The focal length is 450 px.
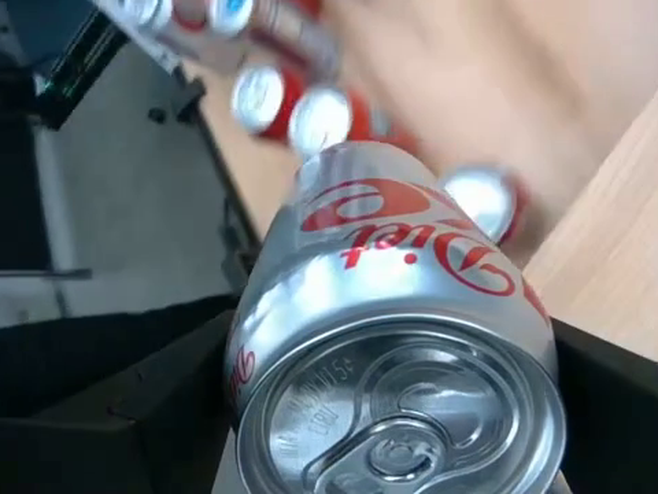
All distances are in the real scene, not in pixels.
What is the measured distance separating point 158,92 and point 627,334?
201.1 cm

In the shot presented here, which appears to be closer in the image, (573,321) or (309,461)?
(309,461)

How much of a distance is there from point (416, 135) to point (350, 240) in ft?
1.201

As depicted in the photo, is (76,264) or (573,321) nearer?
(573,321)

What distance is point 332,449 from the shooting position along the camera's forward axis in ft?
0.237

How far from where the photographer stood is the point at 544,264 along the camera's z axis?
0.732 ft

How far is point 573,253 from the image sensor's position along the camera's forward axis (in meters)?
0.217

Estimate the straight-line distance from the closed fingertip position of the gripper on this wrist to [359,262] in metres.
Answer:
0.043

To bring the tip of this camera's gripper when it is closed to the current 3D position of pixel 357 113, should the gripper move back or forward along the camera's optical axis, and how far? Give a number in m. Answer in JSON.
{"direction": "forward", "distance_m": 0.211}

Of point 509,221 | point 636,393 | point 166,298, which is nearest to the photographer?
point 636,393

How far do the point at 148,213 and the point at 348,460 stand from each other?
199.6 cm

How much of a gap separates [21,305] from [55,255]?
271mm

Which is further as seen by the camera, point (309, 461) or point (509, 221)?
point (509, 221)

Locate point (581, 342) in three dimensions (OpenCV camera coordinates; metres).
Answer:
(0.048, 0.018, 0.083)

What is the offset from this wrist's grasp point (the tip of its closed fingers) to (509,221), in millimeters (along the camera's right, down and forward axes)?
(92, -34, 148)

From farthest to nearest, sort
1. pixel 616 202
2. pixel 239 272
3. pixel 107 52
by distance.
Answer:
1. pixel 107 52
2. pixel 239 272
3. pixel 616 202

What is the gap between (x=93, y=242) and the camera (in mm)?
2122

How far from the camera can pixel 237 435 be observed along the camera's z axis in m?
0.072

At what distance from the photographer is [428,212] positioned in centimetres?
8.6

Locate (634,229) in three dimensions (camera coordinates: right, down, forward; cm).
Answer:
(14.4, -0.8, 20.3)

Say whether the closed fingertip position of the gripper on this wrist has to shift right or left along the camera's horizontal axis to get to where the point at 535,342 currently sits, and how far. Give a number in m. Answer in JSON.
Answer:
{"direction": "right", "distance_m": 0.019}

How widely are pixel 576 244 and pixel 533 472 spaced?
17.3cm

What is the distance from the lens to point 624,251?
20.5cm

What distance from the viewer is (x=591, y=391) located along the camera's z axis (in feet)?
0.248

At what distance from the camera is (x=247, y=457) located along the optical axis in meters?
0.073

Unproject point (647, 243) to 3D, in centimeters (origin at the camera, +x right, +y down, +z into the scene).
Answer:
(14.9, -0.2, 20.1)
